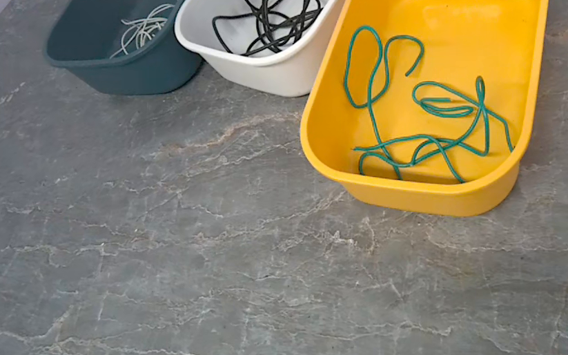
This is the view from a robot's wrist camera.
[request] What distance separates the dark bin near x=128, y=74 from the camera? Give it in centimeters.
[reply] 50.5
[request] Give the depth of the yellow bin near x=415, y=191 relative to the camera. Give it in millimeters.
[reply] 277
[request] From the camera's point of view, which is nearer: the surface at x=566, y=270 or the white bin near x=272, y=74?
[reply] surface at x=566, y=270
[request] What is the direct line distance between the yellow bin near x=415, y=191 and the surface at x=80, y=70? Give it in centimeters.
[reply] 38.3
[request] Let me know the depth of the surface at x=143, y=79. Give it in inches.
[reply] 20.1
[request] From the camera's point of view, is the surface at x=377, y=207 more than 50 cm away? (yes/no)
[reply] no
